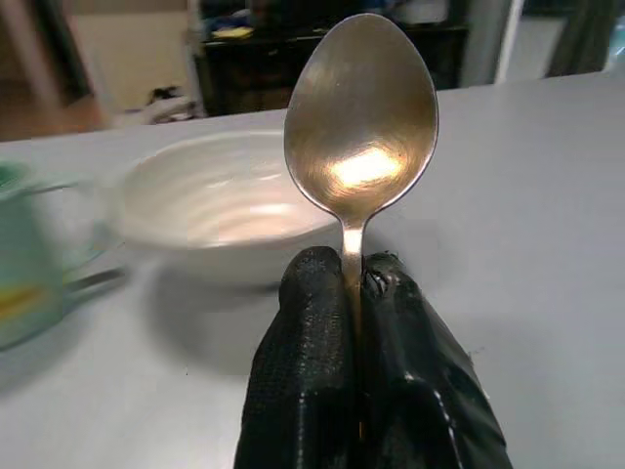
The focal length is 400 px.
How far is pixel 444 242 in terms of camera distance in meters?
0.29

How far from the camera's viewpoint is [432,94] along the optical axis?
0.391 ft

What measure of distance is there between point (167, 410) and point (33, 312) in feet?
0.28

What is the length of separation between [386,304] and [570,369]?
0.18 meters

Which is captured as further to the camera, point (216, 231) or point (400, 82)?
point (216, 231)

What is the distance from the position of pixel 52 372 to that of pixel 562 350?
25.9 cm

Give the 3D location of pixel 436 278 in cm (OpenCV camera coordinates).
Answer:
(7.7, 2.9, 25.6)

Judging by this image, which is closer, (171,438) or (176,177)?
(171,438)

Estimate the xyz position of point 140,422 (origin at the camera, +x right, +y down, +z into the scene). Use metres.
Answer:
(-0.077, 0.082, 0.172)

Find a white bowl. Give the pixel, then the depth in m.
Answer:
(210, 205), 0.271 m

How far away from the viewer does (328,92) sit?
124 millimetres

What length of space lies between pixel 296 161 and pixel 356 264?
0.04 m

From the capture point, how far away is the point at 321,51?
0.13m

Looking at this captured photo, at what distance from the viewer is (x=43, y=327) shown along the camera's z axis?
205 millimetres

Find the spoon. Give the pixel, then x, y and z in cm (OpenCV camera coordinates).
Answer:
(361, 128), at (1.4, -3.2, 12.2)

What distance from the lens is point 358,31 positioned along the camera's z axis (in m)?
0.12

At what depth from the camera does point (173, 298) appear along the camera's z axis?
23.8 centimetres

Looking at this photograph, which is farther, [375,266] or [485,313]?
[485,313]

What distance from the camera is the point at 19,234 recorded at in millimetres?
179
